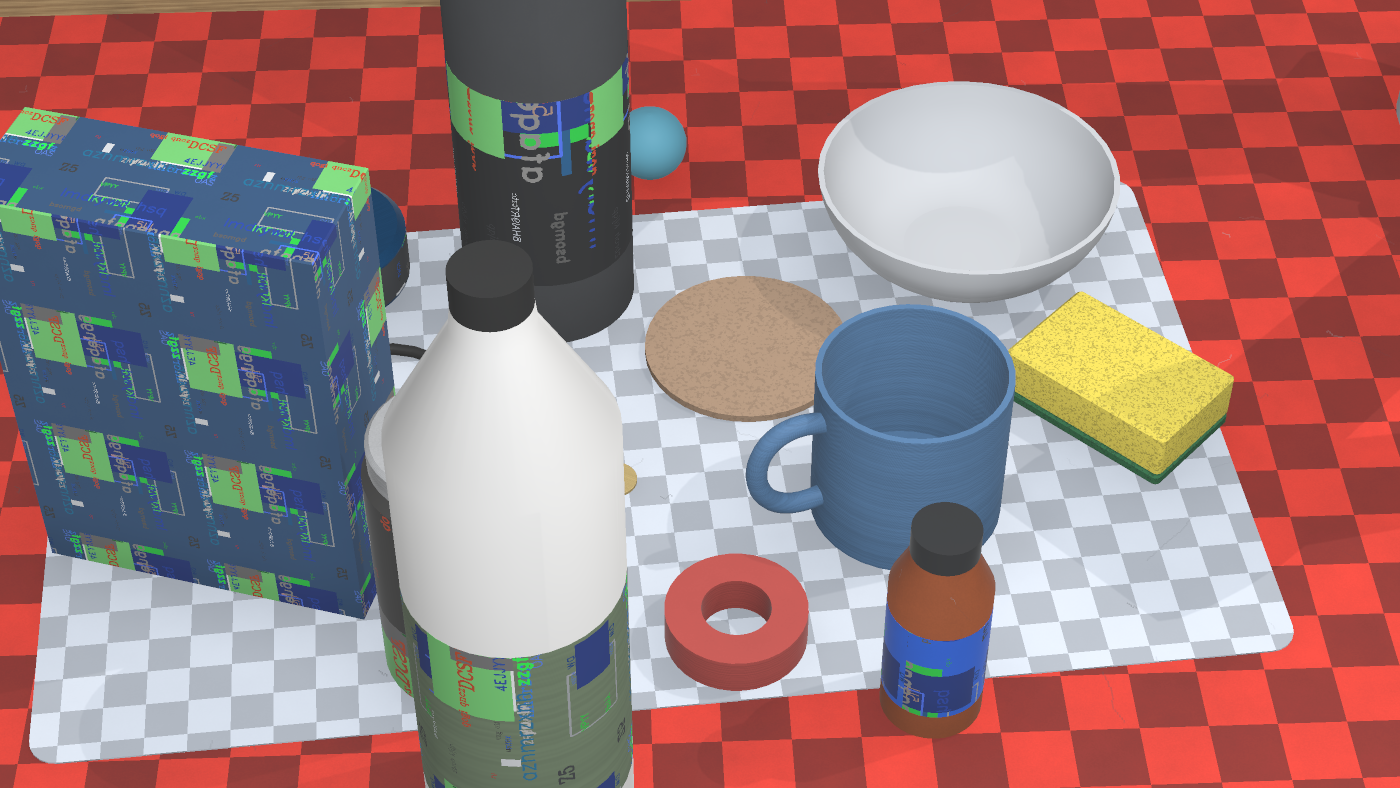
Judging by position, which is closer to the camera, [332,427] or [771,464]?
[332,427]

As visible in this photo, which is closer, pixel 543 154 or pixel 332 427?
pixel 332 427

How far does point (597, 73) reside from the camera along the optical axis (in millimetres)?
1188

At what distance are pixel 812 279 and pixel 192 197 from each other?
1.296 ft

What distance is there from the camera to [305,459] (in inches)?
43.06

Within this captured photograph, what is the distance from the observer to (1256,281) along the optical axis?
4.357 feet

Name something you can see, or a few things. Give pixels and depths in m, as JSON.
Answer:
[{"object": "bowl", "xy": [968, 189], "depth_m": 1.371}, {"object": "mug", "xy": [904, 397], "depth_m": 1.227}]

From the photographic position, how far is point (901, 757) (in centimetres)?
110.8

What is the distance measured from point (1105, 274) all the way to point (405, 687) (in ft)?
1.462

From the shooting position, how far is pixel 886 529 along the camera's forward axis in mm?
1165

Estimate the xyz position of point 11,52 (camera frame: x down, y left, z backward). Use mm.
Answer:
(-198, 400, -1470)

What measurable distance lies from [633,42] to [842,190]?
0.205m

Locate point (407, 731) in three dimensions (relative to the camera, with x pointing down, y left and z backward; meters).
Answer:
(0.149, 0.129, -1.118)

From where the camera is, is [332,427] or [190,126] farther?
[190,126]

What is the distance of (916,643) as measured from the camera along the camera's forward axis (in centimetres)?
107.2

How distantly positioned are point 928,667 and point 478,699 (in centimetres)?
21.4

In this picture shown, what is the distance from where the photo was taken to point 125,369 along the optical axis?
108.5 centimetres

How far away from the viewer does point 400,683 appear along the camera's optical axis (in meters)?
1.124
